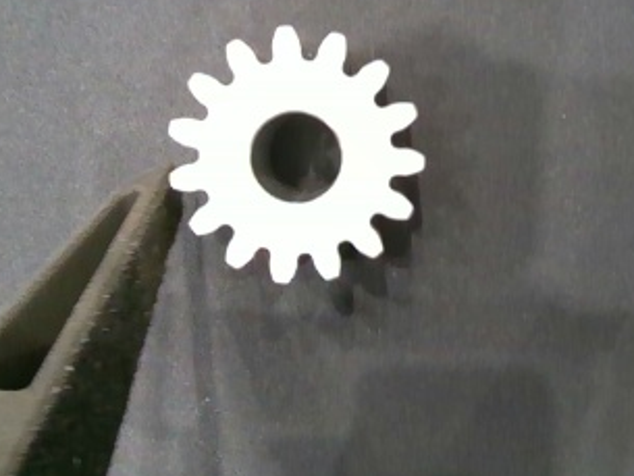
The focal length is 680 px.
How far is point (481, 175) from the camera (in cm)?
13.7
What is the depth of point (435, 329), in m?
0.141
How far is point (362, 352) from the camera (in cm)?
14.1
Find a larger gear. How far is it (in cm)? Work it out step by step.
Pixel: (285, 88)
Opposite edges: (280, 28), (307, 253)
Size in pixels = √((307 - 280)² + (253 - 28)²) = 227 px
Actual size ≈ 3.7 cm
Distance from the camera = focal length · actual size / size in pixels = 680 · 3.7 / 227 = 11.1 cm
